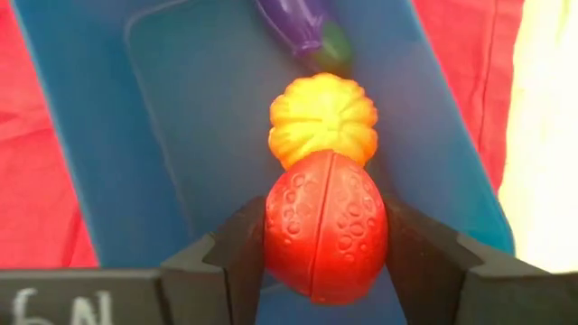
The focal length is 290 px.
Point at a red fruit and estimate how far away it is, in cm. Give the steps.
Location: (326, 228)
Edge pixels: (322, 302), (330, 150)
Span in the image = √((330 − 322)² + (302 − 150)²) = 152 px
True span ≈ 4.9 cm
Distance = focal length × true span / span in the image = 290 × 4.9 / 152 = 9.3 cm
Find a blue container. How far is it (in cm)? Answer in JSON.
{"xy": [165, 71], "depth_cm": 16.4}
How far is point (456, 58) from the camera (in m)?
0.172
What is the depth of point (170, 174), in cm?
16.0
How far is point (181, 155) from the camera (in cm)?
16.1
